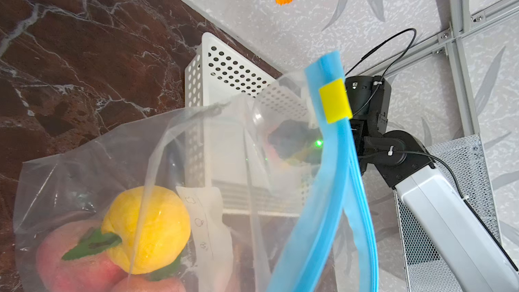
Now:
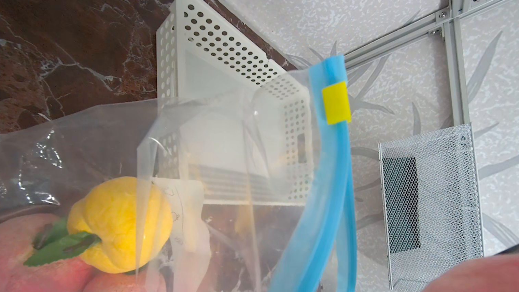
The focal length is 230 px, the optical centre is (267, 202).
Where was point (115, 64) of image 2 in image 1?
[151, 98]
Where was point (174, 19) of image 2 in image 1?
[200, 59]
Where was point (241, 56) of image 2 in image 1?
[256, 85]
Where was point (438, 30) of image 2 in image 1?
[442, 50]
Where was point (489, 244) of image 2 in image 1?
[513, 255]
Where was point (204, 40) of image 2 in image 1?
[224, 74]
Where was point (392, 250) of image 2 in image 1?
[410, 262]
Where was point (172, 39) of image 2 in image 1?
[199, 75]
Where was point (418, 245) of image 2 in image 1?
[437, 257]
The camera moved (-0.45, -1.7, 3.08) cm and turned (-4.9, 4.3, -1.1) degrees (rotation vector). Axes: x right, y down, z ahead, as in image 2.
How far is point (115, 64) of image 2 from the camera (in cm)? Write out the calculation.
Same point in image 1: (151, 98)
Lens distortion: small, but non-square pixels can throw off triangulation
Depth ≈ 29.4 cm
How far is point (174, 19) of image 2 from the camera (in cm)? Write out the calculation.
Same point in image 1: (200, 59)
Lens distortion: small, but non-square pixels can throw off triangulation
Depth ≈ 28.8 cm
